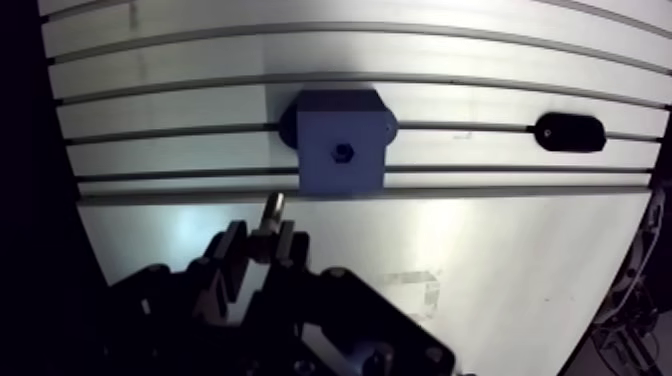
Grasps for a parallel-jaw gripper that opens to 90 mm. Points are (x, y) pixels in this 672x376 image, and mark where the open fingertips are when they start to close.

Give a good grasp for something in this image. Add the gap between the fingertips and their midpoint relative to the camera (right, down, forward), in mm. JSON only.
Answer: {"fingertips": [[291, 139], [389, 138]], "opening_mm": 90, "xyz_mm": [8, -54, 347]}

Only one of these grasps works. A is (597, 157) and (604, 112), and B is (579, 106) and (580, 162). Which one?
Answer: B

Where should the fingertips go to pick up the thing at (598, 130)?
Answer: [[571, 157], [577, 112]]

